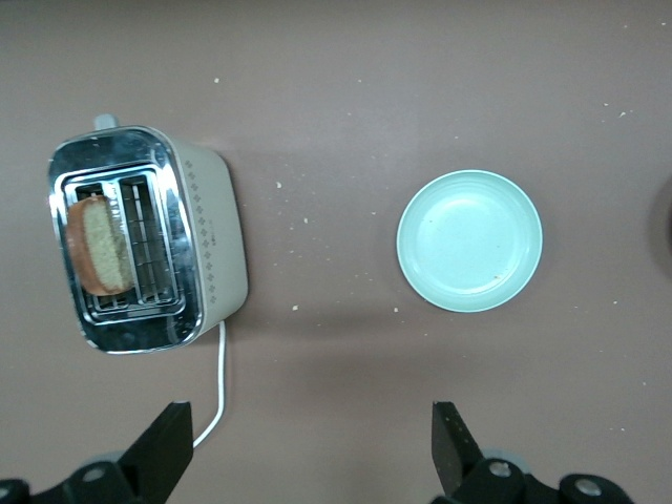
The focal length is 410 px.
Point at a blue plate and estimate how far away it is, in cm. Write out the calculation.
Pixel: (469, 233)
Endpoints: (397, 240), (542, 240)
Size in the image = 542 − 397 = 145 px
True size ≈ 19.8 cm
Distance from the camera = focal length × true size ÷ size in the image = 410 × 19.8 ÷ 145 = 56.0 cm
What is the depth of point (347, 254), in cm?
60.2
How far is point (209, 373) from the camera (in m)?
0.643
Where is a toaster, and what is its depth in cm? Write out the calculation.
Pixel: (166, 188)
Endpoints: (127, 126), (171, 347)
Size in the image = √((171 − 127)² + (347 − 126)²) = 225 px
True size ≈ 24.2 cm
Distance from the camera = focal length × true size ÷ size in the image = 410 × 24.2 ÷ 225 = 44.1 cm
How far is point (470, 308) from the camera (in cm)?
57.9
